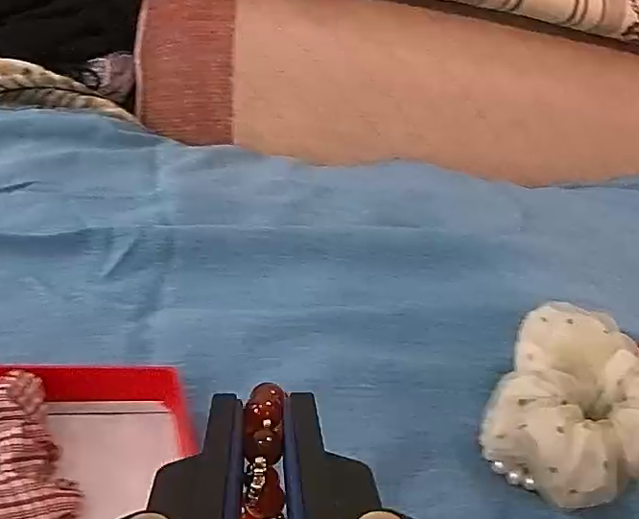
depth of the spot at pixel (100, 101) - 57.2 cm
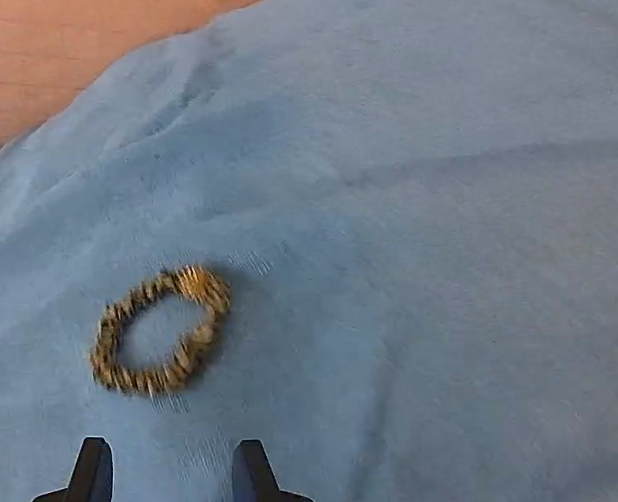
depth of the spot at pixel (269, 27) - 32.5 cm
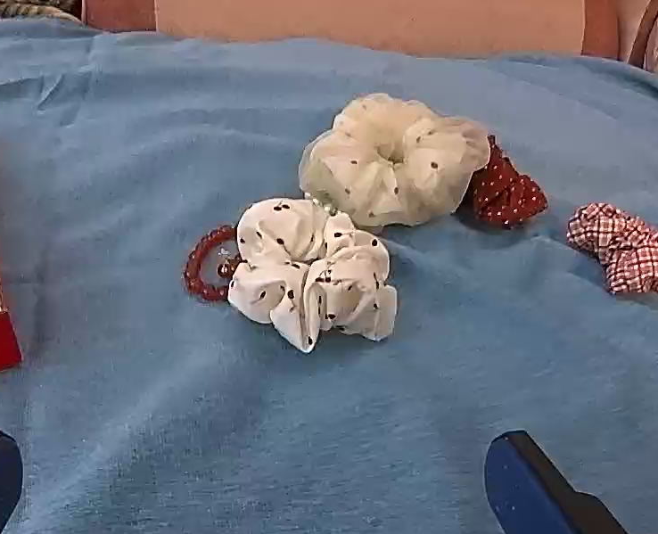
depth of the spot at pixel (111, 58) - 49.9 cm
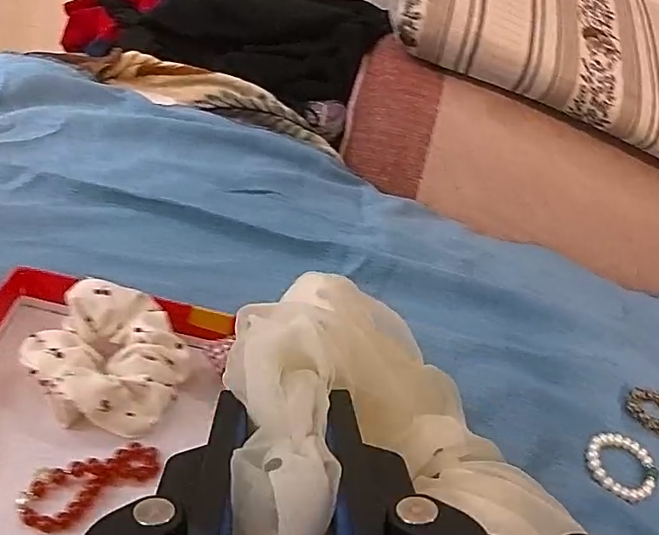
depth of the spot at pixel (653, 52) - 62.9 cm
